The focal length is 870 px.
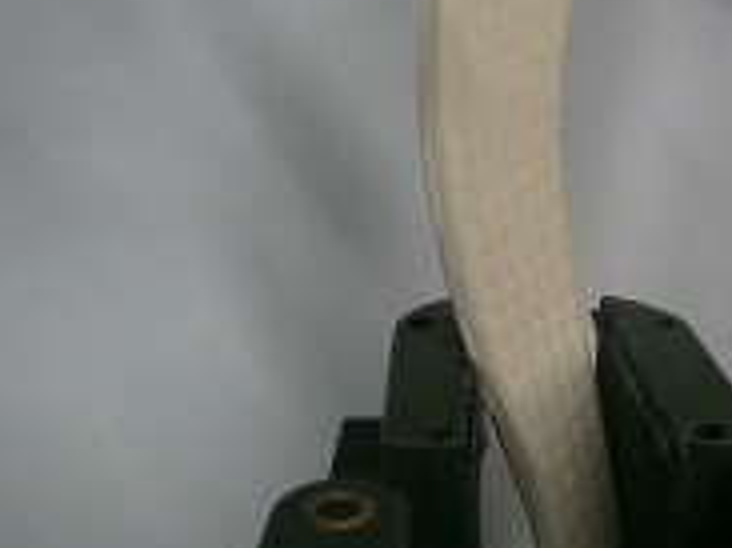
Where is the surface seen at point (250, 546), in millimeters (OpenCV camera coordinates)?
(-14, 33, 107)

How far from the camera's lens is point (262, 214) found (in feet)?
0.418

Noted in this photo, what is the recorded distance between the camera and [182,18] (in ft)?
0.462

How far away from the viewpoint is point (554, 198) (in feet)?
0.271

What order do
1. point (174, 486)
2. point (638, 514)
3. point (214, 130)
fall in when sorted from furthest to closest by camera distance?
point (214, 130), point (174, 486), point (638, 514)

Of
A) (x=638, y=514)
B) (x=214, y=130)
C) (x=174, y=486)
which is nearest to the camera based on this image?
(x=638, y=514)

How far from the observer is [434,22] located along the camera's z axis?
0.079 metres

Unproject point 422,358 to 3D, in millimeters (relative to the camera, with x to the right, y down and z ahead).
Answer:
(6, 8, 82)

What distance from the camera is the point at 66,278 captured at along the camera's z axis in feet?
0.390

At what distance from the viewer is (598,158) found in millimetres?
142

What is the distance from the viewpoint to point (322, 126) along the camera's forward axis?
136mm

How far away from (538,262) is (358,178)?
2.19 inches

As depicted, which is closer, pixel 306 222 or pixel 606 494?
pixel 606 494

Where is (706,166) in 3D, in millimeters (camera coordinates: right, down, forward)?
(59, -19, 146)

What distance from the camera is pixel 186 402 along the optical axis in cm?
11.4

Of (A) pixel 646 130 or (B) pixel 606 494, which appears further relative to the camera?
(A) pixel 646 130

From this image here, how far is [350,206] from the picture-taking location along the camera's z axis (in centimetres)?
13.0

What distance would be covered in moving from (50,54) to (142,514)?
6.9 centimetres

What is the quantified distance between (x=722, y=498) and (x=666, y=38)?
0.373 ft

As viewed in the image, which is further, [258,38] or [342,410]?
[258,38]

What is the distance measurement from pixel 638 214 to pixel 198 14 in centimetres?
7.7

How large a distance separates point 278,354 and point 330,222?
0.071 ft
